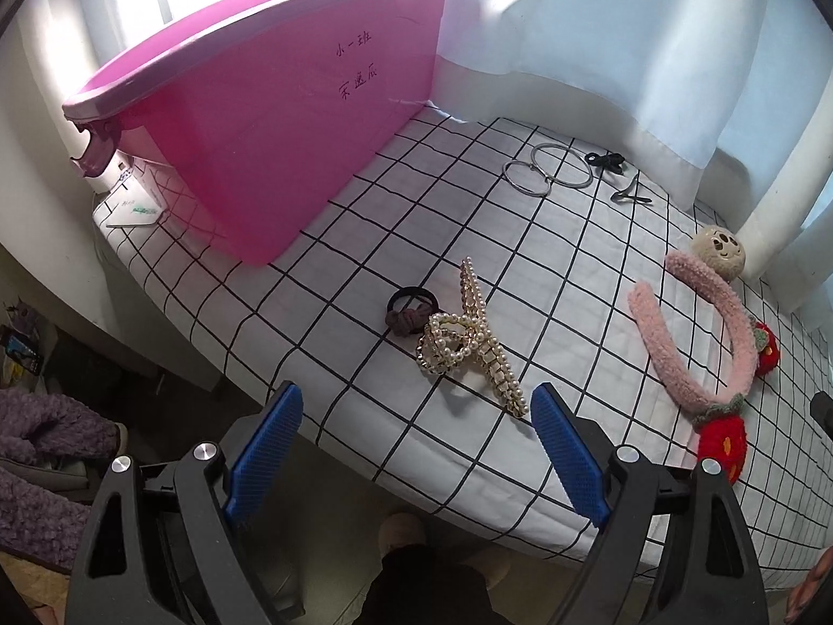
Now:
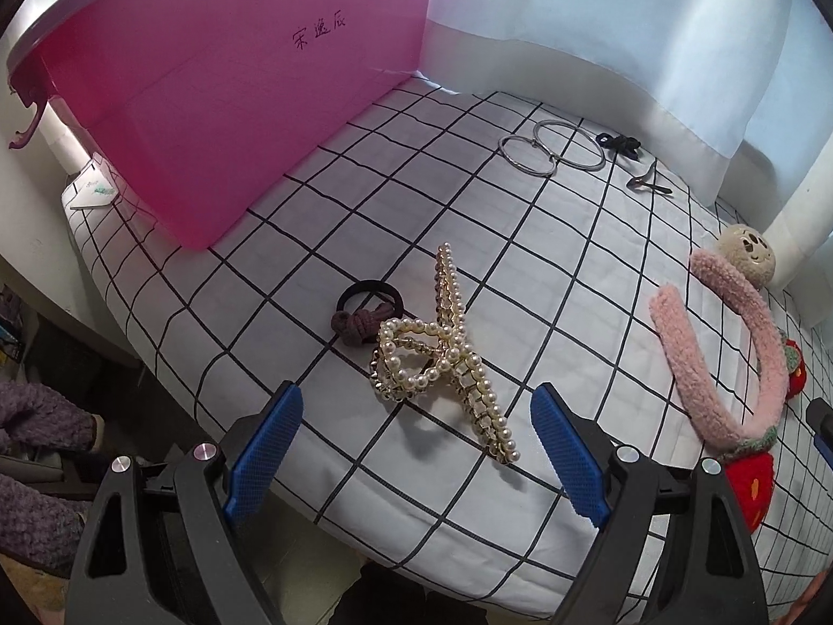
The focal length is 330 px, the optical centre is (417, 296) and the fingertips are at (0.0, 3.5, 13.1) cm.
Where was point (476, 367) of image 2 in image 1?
[496, 345]
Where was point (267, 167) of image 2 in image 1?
[317, 196]
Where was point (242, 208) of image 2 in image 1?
[296, 230]
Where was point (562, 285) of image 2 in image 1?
[557, 285]
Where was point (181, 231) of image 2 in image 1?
[249, 250]
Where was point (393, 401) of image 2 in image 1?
[436, 374]
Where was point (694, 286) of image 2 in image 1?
[668, 281]
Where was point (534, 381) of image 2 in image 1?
[537, 359]
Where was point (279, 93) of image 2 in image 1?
[328, 136]
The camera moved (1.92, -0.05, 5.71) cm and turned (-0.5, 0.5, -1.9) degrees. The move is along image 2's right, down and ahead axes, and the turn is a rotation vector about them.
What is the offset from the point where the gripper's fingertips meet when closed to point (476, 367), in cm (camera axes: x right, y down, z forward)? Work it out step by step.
Same point in image 1: (496, 345)
Lens distortion: small
Corrected for the turn = (496, 345) rotated by (0.5, -0.5, 1.9) degrees = (491, 344)
Shift in y = 344 - 367 = -23 px
Pixels from centre = 344 - 296 = 48 px
Depth = (focal length * move down - pixels from centre * move ahead) / shift = (330 * (-0.05) - 48 * 5.71) / (-23) = (-16.5 - 274.08) / (-23) = -290.58 / (-23) = 12.6 cm
Right of the camera = (x - centre x) * depth / focal length = (476 - 417) * 12.6 / 330 = 2.3 cm
Down from the camera = (y - centre y) * depth / focal length = (367 - 296) * 12.6 / 330 = 2.7 cm
From the fingertips = (right, down, depth) - fingertips = (2.3, 2.7, 12.6) - (0.0, 3.5, 13.1) = (2.3, -0.8, -0.5) cm
Is that point where the fingertips would close? maybe
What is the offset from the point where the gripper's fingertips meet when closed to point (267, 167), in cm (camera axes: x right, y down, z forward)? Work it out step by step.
Same point in image 1: (317, 196)
Lens distortion: too large to triangulate
Depth: about 19.4 cm
Right of the camera: about -10.1 cm
Down from the camera: about -8.7 cm
From the fingertips = (right, down, depth) - fingertips = (-10.1, -8.7, 19.4) - (0.0, 3.5, 13.1) = (-10.1, -12.2, 6.3) cm
Is that point where the fingertips would close? no
